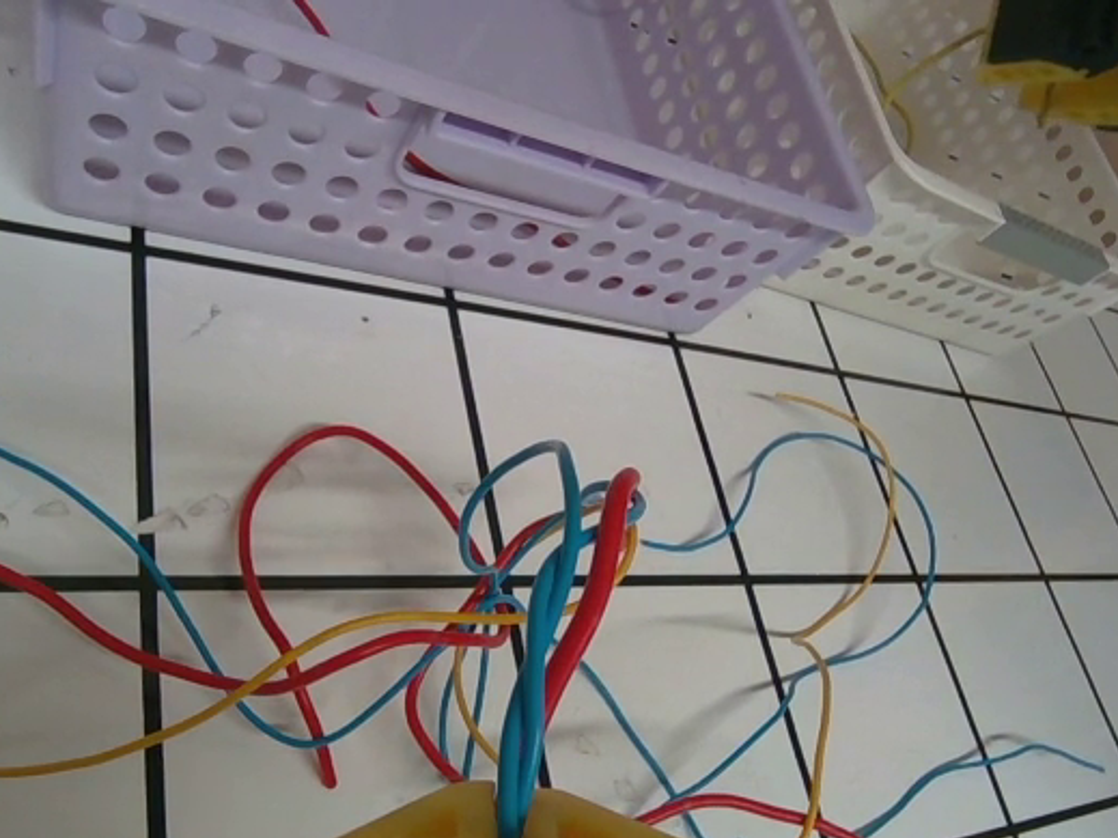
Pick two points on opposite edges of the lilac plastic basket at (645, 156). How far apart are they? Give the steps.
True span: about 24.7 cm
Edges: (50, 165), (851, 165)
Apparent span = 851 - 50 = 801 px
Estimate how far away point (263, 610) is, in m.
0.209
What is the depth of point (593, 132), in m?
0.221
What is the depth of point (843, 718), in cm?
29.7
